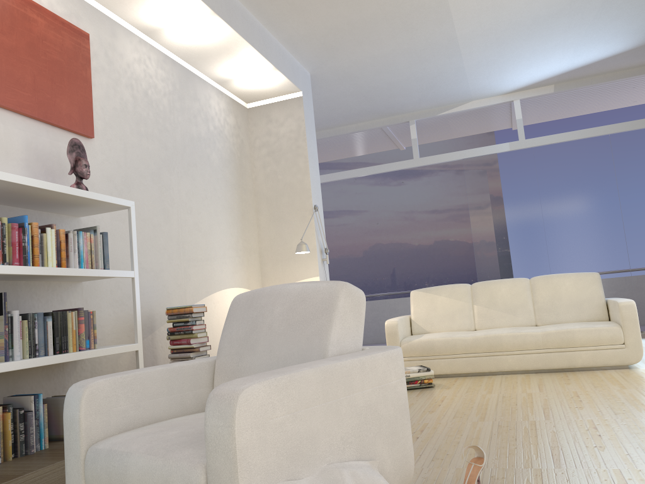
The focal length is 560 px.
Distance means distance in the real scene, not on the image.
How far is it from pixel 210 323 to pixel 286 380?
151 inches

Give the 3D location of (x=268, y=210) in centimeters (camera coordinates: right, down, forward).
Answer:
(-63, -37, 649)

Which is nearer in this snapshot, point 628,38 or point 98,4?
point 98,4

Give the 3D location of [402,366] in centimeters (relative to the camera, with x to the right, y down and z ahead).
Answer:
(30, 46, 207)

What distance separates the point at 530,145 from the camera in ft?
26.4

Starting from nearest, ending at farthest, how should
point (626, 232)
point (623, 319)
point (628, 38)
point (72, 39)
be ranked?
point (72, 39) → point (623, 319) → point (628, 38) → point (626, 232)

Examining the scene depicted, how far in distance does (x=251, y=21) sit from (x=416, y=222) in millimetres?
9458

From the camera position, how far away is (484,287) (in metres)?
5.72

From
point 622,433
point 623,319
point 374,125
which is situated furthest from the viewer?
point 374,125

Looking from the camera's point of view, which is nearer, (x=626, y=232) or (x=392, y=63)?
(x=392, y=63)

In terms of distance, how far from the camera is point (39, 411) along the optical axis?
2.87m

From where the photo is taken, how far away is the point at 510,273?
316 inches

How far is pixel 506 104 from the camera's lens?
841cm

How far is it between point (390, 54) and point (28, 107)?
4.22 m

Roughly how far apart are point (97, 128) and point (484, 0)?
385 centimetres

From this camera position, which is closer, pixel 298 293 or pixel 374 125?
pixel 298 293

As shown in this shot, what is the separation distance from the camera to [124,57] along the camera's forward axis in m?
4.55

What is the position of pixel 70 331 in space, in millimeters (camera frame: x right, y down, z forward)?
(-1407, 502, 3124)

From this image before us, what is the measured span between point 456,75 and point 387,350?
611 centimetres

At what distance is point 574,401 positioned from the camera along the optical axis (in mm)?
3576

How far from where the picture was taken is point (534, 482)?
2172 mm

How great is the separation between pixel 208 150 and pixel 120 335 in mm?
2275

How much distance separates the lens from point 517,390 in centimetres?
416
